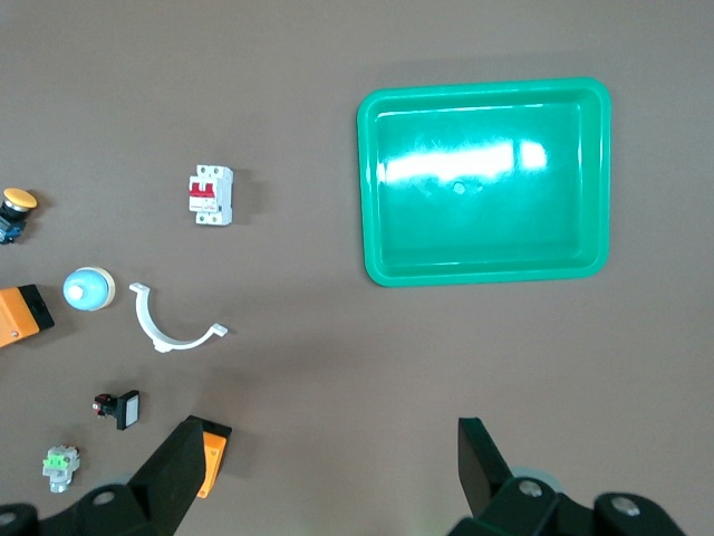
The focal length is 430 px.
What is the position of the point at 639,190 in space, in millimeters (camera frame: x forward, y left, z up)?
(596, -390, 111)

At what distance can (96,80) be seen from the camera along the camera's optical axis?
1.972 ft

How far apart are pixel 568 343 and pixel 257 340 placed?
45.8cm

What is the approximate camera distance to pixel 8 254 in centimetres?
63.7

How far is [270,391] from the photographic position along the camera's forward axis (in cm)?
65.2

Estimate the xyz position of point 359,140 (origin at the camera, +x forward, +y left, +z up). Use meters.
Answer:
(0.580, 0.000, 0.174)

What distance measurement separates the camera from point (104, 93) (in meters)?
0.60

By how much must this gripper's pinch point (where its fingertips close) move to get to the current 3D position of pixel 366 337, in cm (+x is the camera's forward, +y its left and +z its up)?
(47.3, -2.1, -4.0)

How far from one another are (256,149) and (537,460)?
622 mm

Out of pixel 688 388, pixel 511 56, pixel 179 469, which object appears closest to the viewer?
pixel 179 469

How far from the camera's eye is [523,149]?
0.59 m

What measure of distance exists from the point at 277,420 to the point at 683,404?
607mm

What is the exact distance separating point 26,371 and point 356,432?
20.39 inches

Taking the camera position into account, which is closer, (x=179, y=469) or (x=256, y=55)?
(x=179, y=469)

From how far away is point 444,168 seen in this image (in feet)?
1.97

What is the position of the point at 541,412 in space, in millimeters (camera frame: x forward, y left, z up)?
(642, -272, -214)

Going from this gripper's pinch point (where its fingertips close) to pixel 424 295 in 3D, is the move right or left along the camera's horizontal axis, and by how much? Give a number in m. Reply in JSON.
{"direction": "right", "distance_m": 0.104}

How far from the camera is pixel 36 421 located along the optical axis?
2.199 feet

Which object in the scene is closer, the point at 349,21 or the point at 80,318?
the point at 349,21

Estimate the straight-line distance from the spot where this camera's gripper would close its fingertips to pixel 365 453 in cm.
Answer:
54.5

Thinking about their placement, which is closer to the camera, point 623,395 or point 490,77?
point 490,77

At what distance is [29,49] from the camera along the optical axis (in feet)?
1.96

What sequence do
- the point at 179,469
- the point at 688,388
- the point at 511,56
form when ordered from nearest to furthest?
the point at 179,469, the point at 511,56, the point at 688,388

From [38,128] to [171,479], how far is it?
68.8cm

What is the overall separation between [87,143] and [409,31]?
0.48 m

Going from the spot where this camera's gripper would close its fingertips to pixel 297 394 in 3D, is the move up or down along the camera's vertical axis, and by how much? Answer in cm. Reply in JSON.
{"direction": "down", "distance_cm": 12.9}

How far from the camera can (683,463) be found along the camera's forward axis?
64.6 cm
